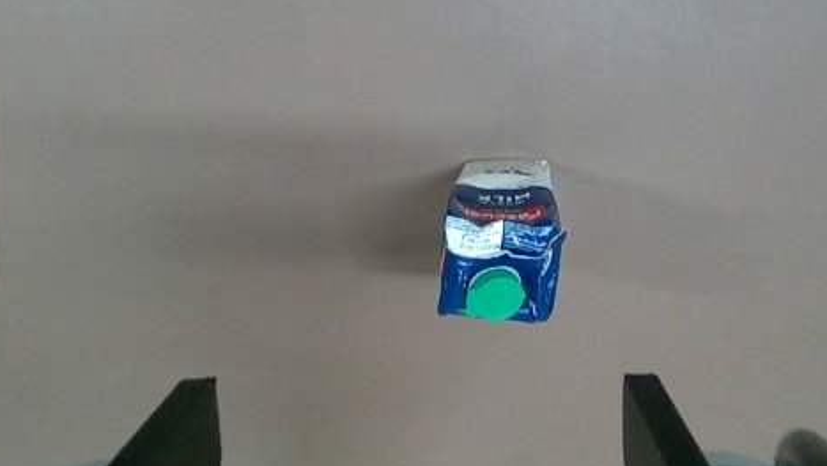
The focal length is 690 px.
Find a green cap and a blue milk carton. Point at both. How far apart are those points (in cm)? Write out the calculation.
Green cap: at (494, 295), depth ≈ 40.1 cm
Blue milk carton: at (503, 236), depth ≈ 39.9 cm
Gap in the image plane ≈ 3.5 cm
Depth gap = 40.1 - 39.9 = 0.2 cm
Distance = √(gap in the image plane² + depth gap²) = √(3.5² + 0.2²) = 3.5 cm
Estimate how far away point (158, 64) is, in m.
0.60
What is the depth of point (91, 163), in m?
0.61
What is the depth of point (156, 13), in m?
0.59
